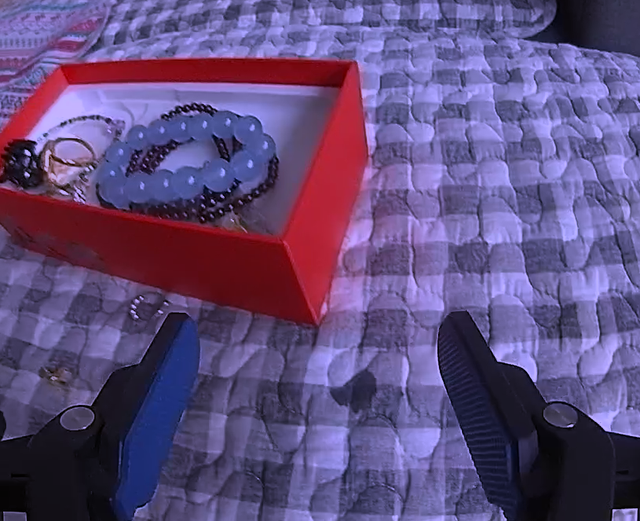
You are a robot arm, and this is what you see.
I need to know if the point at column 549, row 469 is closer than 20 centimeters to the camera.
Yes.
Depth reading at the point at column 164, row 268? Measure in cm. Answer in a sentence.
The photo places the point at column 164, row 268 at a depth of 18.6 centimeters.
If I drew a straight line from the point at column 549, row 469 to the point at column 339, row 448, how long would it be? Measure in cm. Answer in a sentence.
The vector from the point at column 549, row 469 to the point at column 339, row 448 has a length of 9.7 centimeters.
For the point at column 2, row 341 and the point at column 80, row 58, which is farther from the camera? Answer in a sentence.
Of the point at column 2, row 341 and the point at column 80, row 58, the more remote from the camera is the point at column 80, row 58.
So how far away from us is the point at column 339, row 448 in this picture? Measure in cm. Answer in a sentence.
In camera coordinates, the point at column 339, row 448 has a depth of 15.7 centimeters.
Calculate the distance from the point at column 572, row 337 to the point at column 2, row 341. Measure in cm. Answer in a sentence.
Taking depth into account, the point at column 572, row 337 and the point at column 2, row 341 are 25.4 centimeters apart.
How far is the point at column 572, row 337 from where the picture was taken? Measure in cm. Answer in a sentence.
In camera coordinates, the point at column 572, row 337 has a depth of 16.2 centimeters.
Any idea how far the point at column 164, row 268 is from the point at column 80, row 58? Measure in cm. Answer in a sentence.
Measured in 3D, the distance from the point at column 164, row 268 to the point at column 80, row 58 is 30.5 centimeters.
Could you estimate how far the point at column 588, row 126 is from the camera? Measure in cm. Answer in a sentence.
The point at column 588, row 126 is at a depth of 21.9 centimeters.
